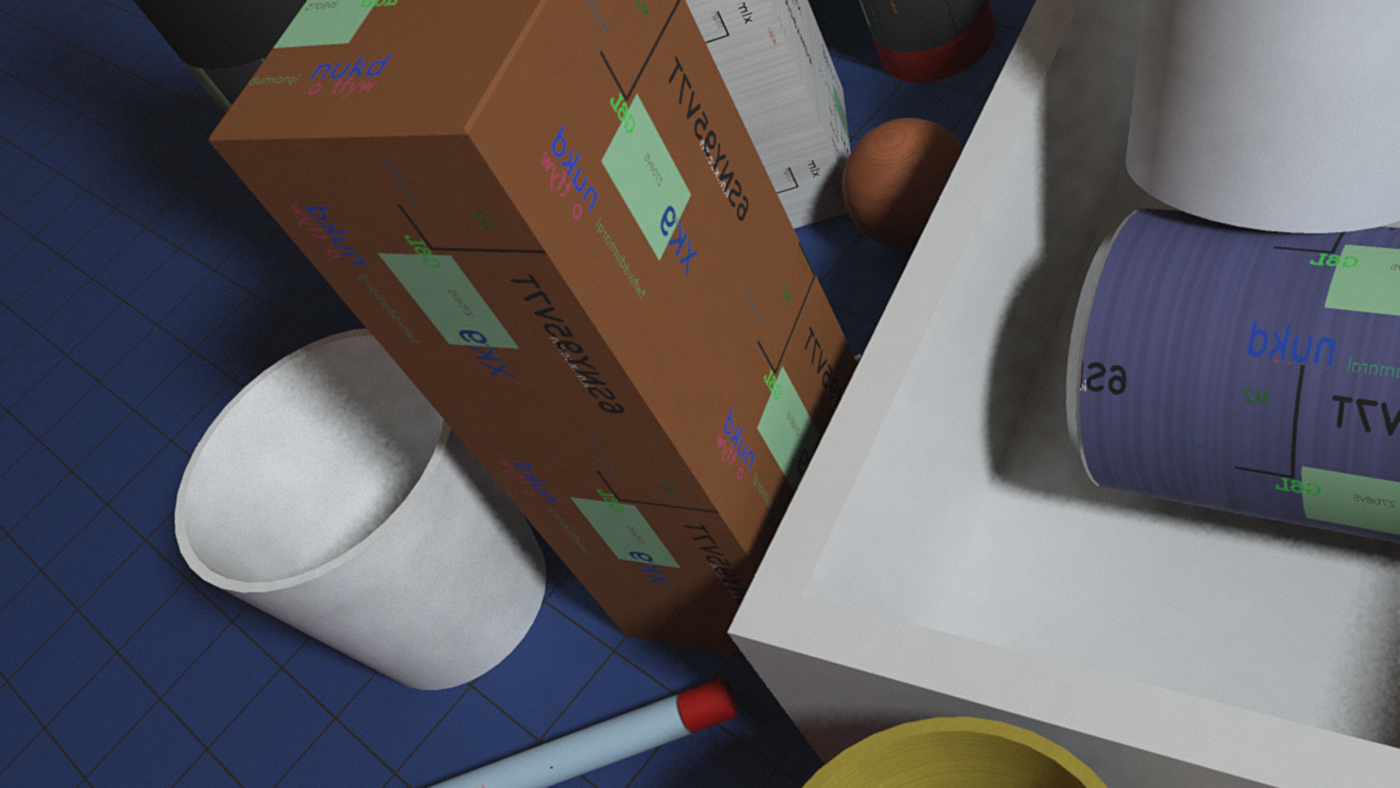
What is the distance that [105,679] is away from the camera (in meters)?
0.511

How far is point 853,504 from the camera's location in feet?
1.142

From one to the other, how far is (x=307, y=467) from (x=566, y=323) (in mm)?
189

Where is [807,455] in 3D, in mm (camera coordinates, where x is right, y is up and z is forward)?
(28, -16, 385)

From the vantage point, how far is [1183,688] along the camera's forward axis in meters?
0.362

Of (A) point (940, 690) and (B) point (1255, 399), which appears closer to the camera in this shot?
(A) point (940, 690)

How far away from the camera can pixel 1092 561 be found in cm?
39.2

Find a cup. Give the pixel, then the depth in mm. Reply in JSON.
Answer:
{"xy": [332, 490], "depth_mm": 465}

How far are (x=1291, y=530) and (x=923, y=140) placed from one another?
16.6cm

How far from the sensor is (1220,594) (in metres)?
0.373

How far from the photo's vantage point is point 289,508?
0.455m

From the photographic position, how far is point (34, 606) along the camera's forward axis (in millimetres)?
550

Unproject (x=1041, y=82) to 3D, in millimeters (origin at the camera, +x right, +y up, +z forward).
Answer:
(95, 87, 407)

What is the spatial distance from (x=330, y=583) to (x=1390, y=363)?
0.861ft

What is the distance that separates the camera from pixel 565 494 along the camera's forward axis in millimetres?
369

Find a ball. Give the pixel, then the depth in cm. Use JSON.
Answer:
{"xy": [898, 179], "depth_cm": 46.0}

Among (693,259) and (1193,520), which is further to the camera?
(1193,520)

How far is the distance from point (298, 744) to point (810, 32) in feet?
0.964

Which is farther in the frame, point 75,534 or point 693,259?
point 75,534
